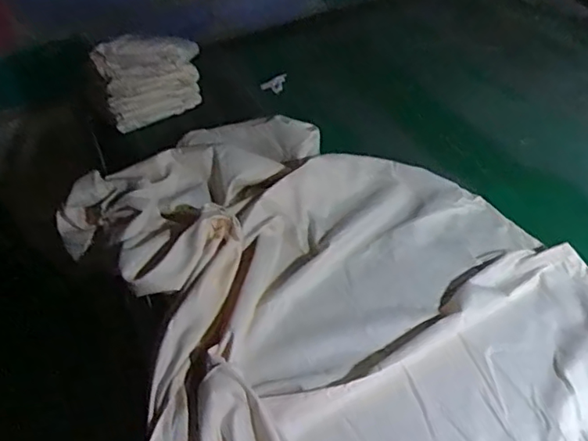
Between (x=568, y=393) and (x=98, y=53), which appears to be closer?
(x=568, y=393)

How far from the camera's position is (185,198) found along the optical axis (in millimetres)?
1012

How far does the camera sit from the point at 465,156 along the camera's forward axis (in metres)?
1.116

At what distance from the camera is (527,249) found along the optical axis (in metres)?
0.877

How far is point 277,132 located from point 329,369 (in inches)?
18.60

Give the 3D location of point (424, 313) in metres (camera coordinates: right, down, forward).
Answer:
(0.187, 0.133, 0.809)

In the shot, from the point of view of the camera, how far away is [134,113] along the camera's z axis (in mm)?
1214

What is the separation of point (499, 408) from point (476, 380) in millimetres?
42

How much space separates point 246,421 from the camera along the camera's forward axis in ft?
2.185

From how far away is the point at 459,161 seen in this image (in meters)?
1.121

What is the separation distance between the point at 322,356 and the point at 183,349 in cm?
18.5

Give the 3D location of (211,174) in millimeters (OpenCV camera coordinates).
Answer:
(-146, -81, 999)

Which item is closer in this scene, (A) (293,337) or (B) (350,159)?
(A) (293,337)

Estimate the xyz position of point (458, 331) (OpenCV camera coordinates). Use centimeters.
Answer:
(22.4, 15.2, 76.9)

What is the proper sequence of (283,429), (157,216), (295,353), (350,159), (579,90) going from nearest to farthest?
(283,429) < (295,353) < (157,216) < (350,159) < (579,90)

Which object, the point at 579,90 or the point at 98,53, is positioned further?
the point at 579,90

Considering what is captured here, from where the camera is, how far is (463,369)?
73.0 centimetres

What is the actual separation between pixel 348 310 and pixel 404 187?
11.15 inches

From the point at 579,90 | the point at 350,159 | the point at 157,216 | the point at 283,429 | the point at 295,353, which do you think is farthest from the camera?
the point at 579,90

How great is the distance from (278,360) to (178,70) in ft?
2.173

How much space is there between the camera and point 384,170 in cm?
101.4

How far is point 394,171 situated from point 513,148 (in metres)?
0.253

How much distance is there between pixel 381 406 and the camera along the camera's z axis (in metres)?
0.694
